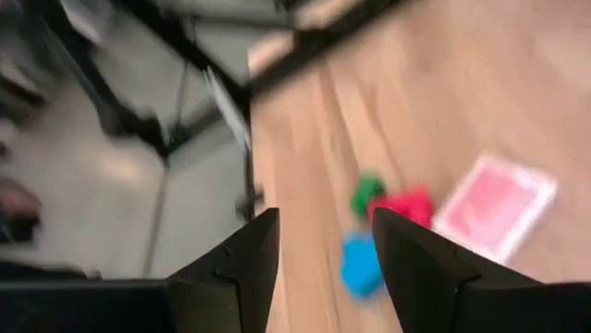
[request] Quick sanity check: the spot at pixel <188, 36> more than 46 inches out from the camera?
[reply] No
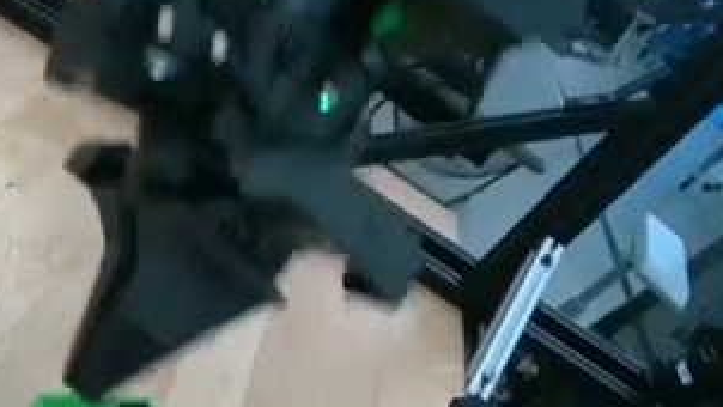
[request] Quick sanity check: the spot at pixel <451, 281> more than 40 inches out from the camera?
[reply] No
